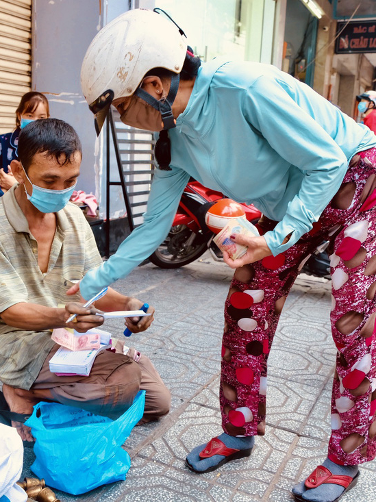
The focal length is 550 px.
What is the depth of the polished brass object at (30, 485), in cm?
193.0
